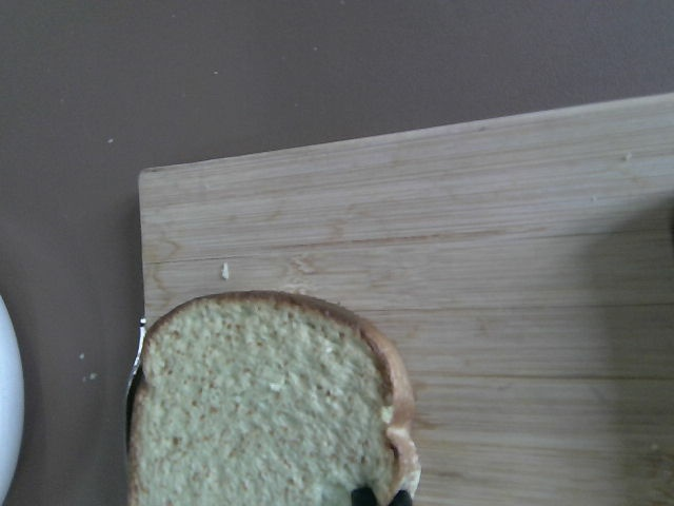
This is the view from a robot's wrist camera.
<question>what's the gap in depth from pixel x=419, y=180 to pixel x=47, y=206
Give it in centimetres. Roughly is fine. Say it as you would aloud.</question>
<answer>eight centimetres</answer>
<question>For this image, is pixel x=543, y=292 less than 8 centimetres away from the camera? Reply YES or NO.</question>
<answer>NO</answer>
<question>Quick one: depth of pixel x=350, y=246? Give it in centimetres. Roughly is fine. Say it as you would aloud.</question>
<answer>eighteen centimetres</answer>
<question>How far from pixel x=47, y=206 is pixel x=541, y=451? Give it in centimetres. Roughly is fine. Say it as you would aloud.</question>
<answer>twenty-five centimetres</answer>
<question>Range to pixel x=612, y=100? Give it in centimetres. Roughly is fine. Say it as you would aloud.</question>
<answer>seventeen centimetres</answer>
